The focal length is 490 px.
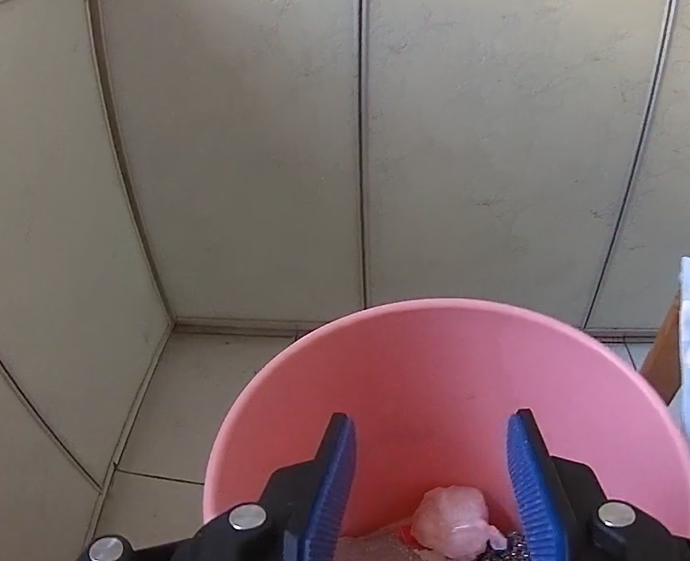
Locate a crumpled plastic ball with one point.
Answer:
(453,519)

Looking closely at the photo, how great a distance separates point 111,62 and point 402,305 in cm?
60.1

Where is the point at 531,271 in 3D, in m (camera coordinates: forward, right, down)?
(0.753, 0.301, -0.016)

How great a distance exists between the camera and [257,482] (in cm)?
22.5

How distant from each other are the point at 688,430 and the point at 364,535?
0.872 feet

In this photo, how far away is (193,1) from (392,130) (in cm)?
32.9

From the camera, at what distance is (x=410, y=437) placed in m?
0.33

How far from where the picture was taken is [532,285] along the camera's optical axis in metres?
0.77

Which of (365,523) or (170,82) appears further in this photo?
(170,82)

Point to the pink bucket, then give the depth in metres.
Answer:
(311, 390), 0.271 metres

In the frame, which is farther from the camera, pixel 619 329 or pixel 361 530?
pixel 619 329

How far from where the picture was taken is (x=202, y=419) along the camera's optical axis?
2.543 ft

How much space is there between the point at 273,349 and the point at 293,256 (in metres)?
0.20

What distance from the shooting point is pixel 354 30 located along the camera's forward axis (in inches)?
21.83

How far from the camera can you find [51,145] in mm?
532

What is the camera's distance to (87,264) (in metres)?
0.64

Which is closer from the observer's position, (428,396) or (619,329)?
(428,396)

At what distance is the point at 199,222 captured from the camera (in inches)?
30.21

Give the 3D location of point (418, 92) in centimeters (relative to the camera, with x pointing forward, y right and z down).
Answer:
(59.7, 8.9, -24.5)
